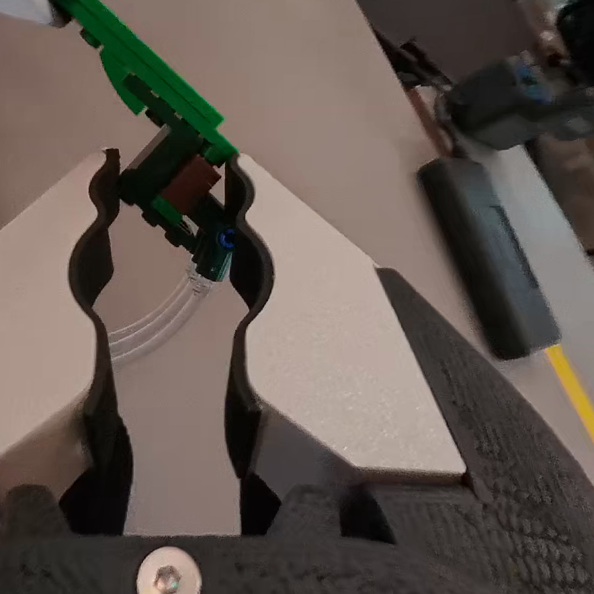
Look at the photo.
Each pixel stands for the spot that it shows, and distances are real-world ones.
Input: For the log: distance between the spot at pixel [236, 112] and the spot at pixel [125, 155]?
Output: 0.079 m
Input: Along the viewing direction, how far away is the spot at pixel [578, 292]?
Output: 0.514 m
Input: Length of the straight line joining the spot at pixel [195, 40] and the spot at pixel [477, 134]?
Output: 0.272 m
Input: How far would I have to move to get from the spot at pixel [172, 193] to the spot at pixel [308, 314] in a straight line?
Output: 0.054 m
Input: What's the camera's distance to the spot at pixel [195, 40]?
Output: 0.261 m
